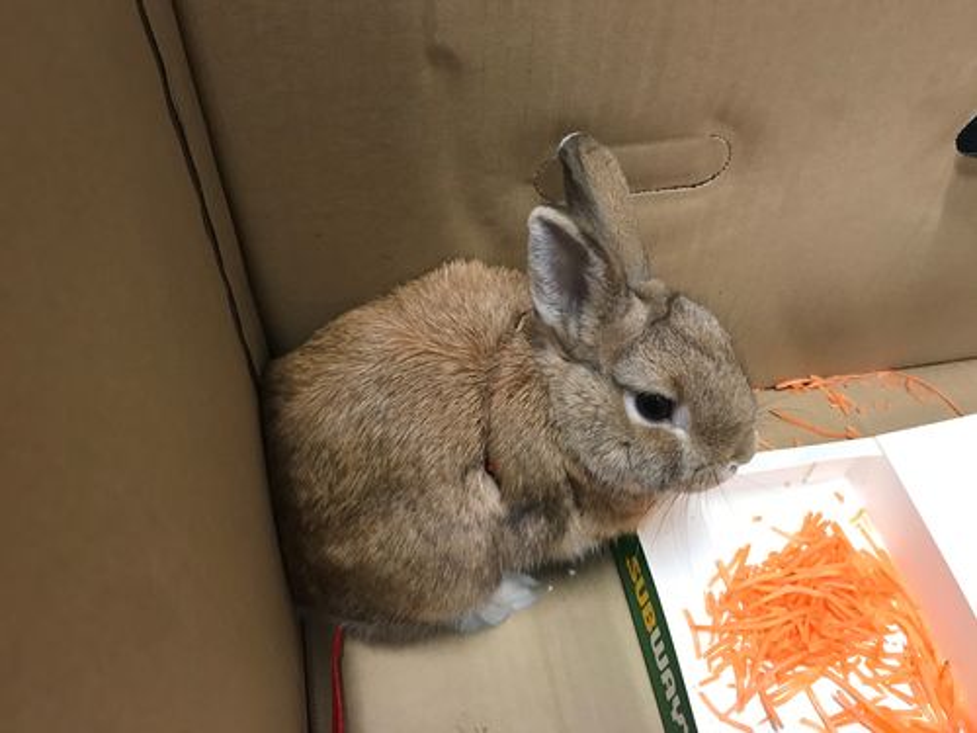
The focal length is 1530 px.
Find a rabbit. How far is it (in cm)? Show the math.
Pixel: (497, 419)
Edges: (286, 563), (684, 298)
Apparent span = sqrt((684 - 286)^2 + (563 - 298)^2) = 478 px
Real span ≈ 24.0 cm
Depth = focal length * real span / apparent span = 1530 * 24.0 / 478 = 76.8 cm
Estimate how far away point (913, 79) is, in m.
0.758
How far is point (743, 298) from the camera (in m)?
0.868
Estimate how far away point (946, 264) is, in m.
0.875
